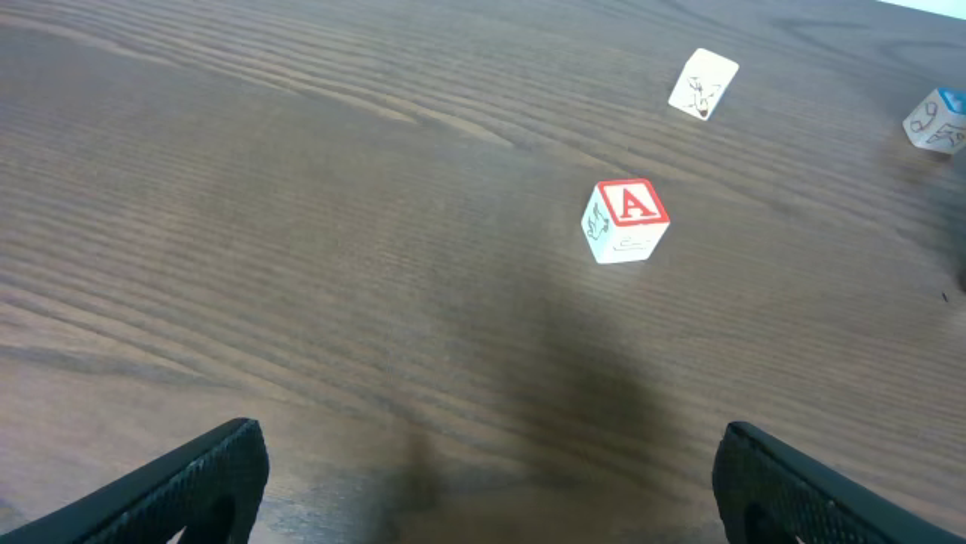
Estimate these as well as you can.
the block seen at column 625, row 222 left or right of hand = Right
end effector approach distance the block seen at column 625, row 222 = 14.7 cm
